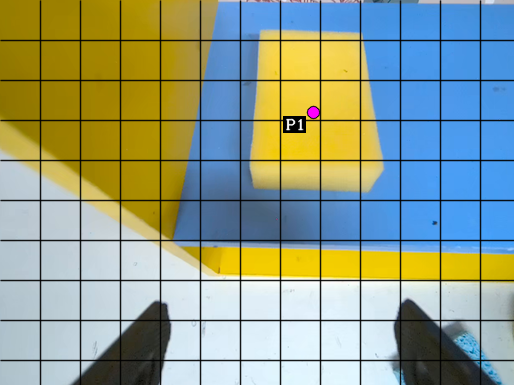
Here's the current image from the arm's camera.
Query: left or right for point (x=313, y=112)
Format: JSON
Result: {"result": "right"}
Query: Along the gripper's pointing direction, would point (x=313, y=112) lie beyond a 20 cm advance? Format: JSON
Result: {"result": false}
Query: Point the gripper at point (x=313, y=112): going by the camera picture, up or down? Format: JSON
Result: {"result": "up"}
